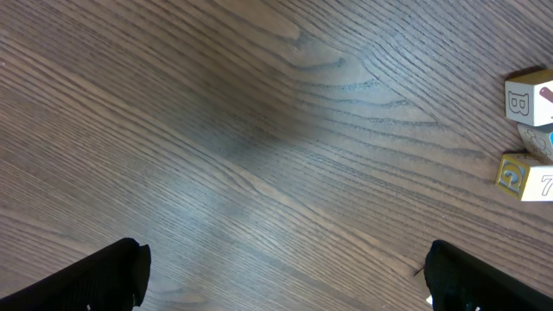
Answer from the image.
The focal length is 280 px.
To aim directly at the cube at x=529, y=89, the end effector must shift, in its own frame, up.
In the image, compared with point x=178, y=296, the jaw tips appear higher.
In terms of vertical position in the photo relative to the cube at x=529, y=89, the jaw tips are further down.
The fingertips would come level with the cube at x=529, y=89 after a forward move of 12.3 centimetres.
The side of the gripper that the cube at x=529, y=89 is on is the right.
